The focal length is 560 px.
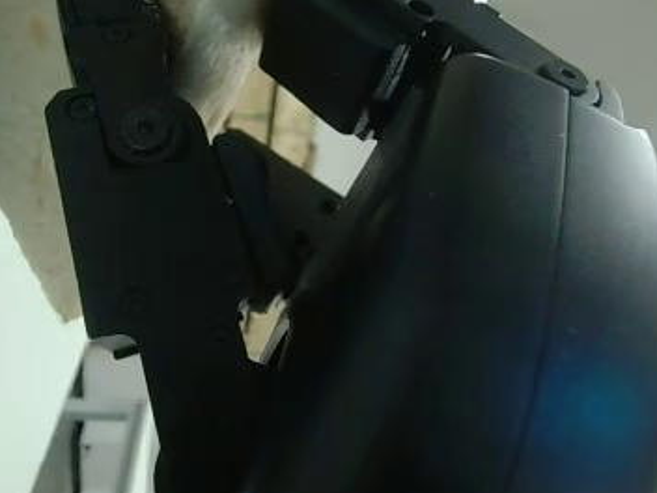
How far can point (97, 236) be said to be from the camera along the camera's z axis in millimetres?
73

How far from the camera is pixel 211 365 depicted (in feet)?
0.239

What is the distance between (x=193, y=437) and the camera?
71 mm

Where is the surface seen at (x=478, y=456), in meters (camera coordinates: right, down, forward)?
(0.014, 0.019, 0.056)

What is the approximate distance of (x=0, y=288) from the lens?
33.1 centimetres

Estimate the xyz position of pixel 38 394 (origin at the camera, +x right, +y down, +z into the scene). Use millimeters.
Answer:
(-240, 123, 460)

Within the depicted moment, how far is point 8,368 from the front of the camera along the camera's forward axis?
37.1cm

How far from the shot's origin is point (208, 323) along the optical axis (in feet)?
0.242

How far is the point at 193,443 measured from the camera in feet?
0.233

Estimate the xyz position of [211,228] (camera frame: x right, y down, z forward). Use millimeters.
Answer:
(-16, -2, 76)

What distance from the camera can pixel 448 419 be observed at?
56 mm

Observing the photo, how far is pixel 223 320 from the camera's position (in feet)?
0.245
